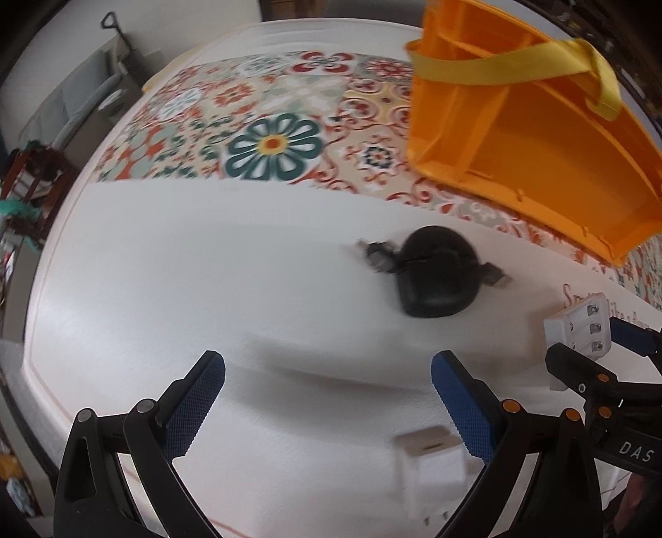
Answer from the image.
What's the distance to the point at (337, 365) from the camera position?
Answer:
0.142 metres
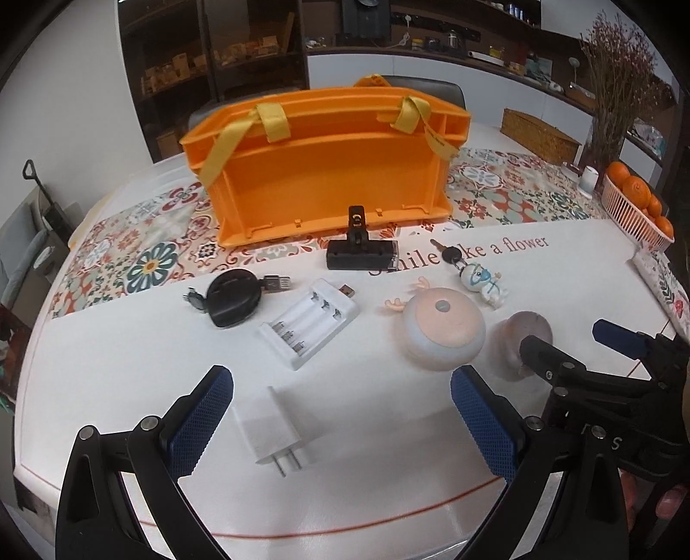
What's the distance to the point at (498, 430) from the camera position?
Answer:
0.067 metres
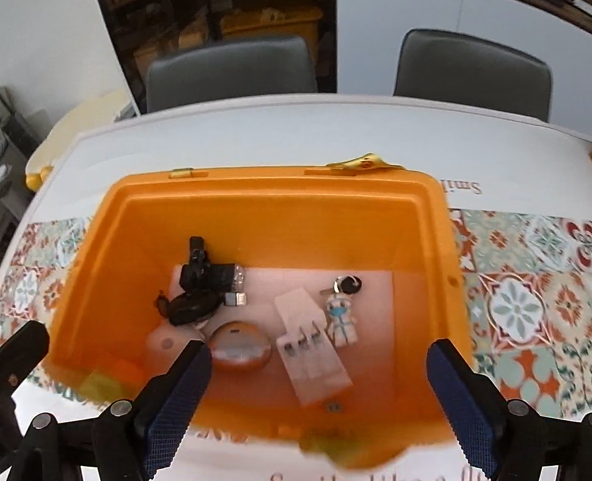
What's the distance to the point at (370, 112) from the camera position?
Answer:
0.533 metres
